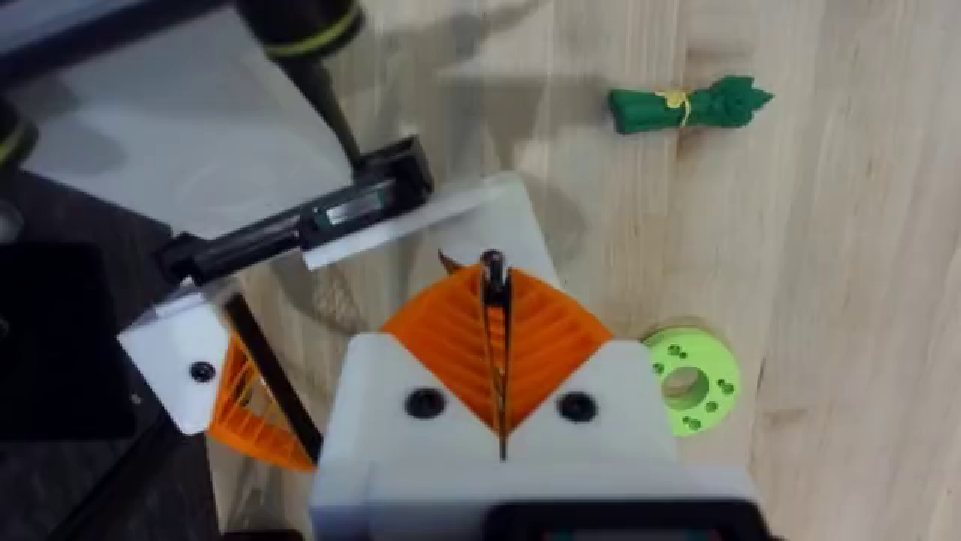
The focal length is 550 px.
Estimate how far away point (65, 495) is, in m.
1.460
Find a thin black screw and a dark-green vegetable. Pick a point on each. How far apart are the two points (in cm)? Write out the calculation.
Thin black screw: pixel (493, 274), depth ≈ 18.6 cm
Dark-green vegetable: pixel (695, 102), depth ≈ 36.5 cm
Gap in the image plane ≈ 17.5 cm
Depth gap = 36.5 - 18.6 = 17.9 cm
Distance = √(gap in the image plane² + depth gap²) = √(17.5² + 17.9²) = 25.0 cm
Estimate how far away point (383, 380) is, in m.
0.144
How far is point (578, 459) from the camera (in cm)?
11.9
